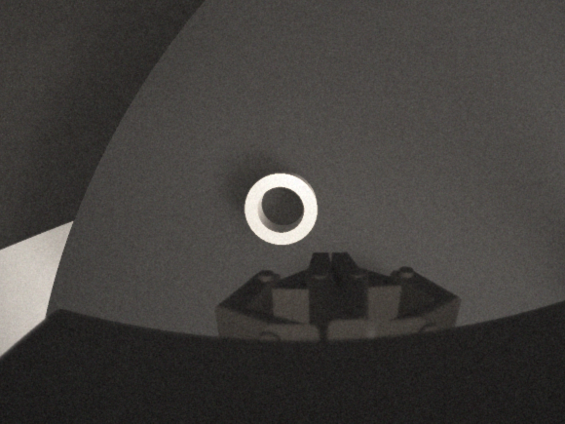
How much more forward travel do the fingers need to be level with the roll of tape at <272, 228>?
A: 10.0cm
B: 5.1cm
A: 10.0cm

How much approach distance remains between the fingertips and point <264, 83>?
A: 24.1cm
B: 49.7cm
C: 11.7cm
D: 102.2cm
C: 11.7cm

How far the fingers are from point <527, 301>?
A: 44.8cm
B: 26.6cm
B: 26.6cm

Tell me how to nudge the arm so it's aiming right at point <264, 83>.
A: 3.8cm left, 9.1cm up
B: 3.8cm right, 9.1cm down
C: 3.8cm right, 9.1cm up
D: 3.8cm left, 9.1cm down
A: 3.8cm left, 9.1cm up

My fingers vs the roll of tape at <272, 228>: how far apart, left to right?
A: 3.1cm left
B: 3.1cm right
A: 3.1cm left

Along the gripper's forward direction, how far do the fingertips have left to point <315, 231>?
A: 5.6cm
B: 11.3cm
B: 11.3cm

